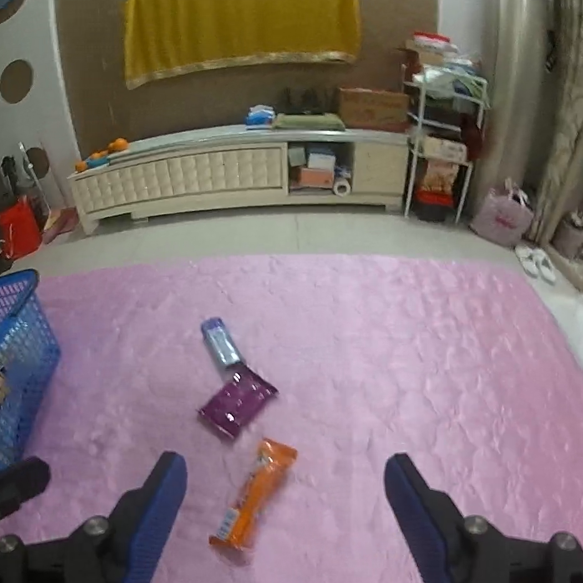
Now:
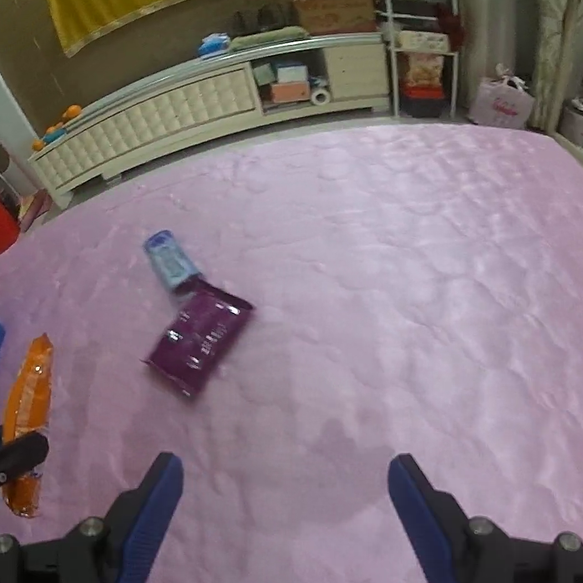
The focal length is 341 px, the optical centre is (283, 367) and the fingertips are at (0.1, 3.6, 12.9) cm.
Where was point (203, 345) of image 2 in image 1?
[240, 408]
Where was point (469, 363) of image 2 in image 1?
[406, 445]
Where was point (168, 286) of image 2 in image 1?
[220, 363]
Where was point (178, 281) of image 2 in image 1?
[229, 362]
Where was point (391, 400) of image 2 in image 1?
[355, 463]
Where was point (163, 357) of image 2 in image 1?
[212, 411]
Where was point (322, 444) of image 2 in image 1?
[311, 484]
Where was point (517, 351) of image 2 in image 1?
[440, 442]
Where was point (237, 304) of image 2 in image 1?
[266, 387]
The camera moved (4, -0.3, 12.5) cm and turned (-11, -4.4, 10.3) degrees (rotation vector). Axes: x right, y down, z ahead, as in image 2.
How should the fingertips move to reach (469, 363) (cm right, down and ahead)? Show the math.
In image 1: (406, 445)
Lens distortion: too large to triangulate
Depth ≈ 18.4 cm
Right of the camera ≈ 11.2 cm
Down from the camera ≈ -0.3 cm
From the fingertips = (right, down, depth) - fingertips = (11.2, -0.3, 18.4) - (0.1, 3.6, 12.9) = (11.1, -3.9, 5.5) cm
Is that point where the fingertips would close? no
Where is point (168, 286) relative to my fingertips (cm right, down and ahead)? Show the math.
In image 1: (220, 363)
Lens distortion: too large to triangulate
Depth ≈ 24.3 cm
Right of the camera ≈ -8.7 cm
Down from the camera ≈ -6.2 cm
From the fingertips = (right, down, depth) - fingertips = (-8.7, -6.2, 24.3) - (0.1, 3.6, 12.9) = (-8.8, -9.8, 11.4) cm
Is that point where the fingertips would close? no
